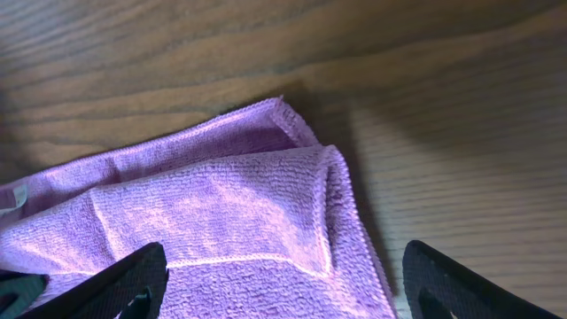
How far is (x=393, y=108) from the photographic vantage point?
135 mm

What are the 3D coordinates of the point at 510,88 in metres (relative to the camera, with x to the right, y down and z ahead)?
(0.097, -0.030, 0.120)

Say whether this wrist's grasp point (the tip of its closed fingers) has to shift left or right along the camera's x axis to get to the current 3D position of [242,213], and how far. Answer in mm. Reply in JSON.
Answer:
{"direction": "left", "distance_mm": 19}

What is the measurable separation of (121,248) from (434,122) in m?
0.189

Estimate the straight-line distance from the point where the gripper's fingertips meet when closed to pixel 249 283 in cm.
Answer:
8.4

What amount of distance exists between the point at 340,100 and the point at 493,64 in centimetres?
6.6

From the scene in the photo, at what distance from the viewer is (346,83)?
5.53 inches

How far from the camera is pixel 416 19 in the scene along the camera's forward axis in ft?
0.418

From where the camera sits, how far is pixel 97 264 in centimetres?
18.2

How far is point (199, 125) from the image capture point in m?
0.167

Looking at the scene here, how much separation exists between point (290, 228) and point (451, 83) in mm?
96

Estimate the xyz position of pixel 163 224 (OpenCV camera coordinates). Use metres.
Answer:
(-0.066, 0.037, 0.162)

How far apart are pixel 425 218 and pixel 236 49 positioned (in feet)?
0.426

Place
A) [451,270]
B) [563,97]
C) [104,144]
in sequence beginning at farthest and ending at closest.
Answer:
[104,144] → [563,97] → [451,270]

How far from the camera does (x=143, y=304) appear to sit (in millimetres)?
85

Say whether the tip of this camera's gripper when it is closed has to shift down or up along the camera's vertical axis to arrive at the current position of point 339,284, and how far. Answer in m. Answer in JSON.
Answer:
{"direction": "down", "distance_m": 0.024}

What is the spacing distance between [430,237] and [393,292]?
3.5cm

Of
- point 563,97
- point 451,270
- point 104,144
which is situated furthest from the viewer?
point 104,144

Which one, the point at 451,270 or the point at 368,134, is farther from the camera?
the point at 368,134

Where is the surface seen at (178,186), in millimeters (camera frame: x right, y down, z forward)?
(-53, 15, 149)

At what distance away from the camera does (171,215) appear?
0.158m

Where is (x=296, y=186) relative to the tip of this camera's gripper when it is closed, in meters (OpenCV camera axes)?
(0.007, -0.023, 0.027)

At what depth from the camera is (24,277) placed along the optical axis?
0.209 meters

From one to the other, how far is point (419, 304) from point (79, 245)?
7.63 inches

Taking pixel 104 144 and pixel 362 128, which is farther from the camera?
pixel 104 144

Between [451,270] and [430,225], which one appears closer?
[451,270]

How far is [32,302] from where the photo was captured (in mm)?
213
